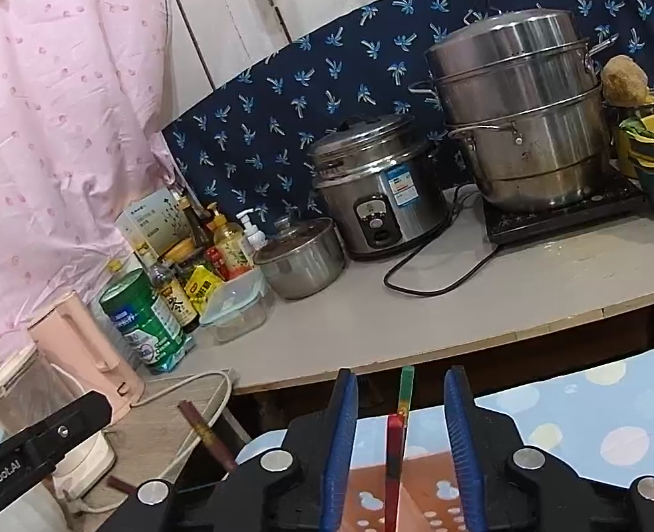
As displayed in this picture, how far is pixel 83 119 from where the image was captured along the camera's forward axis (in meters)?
0.891

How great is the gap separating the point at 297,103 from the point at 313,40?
169 millimetres

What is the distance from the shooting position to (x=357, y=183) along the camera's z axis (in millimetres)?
764

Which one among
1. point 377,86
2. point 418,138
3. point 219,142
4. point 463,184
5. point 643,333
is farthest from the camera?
point 219,142

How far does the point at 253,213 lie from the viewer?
3.926 ft

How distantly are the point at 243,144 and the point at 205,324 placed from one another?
1.824 feet

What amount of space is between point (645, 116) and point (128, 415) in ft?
3.644

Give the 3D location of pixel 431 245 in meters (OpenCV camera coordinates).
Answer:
(0.205, -0.041, 0.795)

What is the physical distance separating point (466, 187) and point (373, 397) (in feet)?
2.131

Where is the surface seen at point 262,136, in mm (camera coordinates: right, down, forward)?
(-185, -354, 1090)

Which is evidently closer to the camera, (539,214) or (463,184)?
(539,214)

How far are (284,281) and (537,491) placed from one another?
0.791 m

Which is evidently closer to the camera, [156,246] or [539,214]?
[539,214]

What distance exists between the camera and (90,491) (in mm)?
501

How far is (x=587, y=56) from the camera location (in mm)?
491

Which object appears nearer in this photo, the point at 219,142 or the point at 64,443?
the point at 64,443

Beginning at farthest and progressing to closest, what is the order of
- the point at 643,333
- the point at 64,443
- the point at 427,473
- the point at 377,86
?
the point at 377,86, the point at 643,333, the point at 427,473, the point at 64,443

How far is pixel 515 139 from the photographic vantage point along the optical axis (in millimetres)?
550

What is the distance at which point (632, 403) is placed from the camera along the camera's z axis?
30.9 cm

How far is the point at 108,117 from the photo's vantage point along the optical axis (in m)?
0.942

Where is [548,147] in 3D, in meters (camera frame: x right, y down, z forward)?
(0.326, -0.184, 0.539)

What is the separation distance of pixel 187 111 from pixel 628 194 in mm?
1121

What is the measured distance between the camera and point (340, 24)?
0.875 meters
